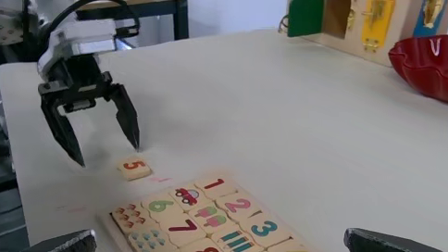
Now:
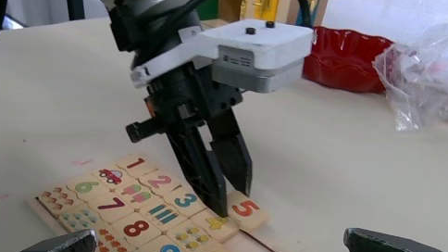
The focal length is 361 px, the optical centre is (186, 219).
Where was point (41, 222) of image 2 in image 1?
[110, 240]
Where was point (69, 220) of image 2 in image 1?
[138, 239]
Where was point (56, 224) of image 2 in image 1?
[124, 243]
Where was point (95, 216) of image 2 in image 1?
[164, 238]
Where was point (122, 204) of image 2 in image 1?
[194, 227]
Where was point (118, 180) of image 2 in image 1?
[194, 200]
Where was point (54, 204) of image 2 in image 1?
[125, 221]
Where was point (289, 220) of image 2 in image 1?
out of view
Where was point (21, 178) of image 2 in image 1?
[100, 192]
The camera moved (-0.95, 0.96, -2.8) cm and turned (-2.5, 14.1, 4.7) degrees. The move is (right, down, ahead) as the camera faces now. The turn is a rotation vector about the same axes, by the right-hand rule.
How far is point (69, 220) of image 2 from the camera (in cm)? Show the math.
Match in image 1: (138, 239)
Lens distortion: small
Without the rotation = (138, 239) rotated by (2.5, -14.1, -4.7) degrees = (44, 232)
Disparity in x = 44 - 69 = -25 px
Pixels from centre = 44 - 186 = -142 px
Depth = (focal length · move right - pixels from centre · move ahead) / disparity = (361 · (-0.95) - (-142) · (-2.8)) / (-25) = (-342.95 - 397.6) / (-25) = -740.55 / (-25) = 29.6 cm
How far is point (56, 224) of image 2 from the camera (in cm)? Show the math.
Match in image 1: (124, 243)
Lens distortion: small
Without the rotation = (124, 243) rotated by (2.5, -14.1, -4.7) degrees = (29, 238)
Disparity in x = 29 - 56 = -27 px
Pixels from centre = 29 - 186 = -157 px
Depth = (focal length · move right - pixels from centre · move ahead) / disparity = (361 · (-0.95) - (-157) · (-2.8)) / (-27) = (-342.95 - 439.6) / (-27) = -782.55 / (-27) = 29.0 cm
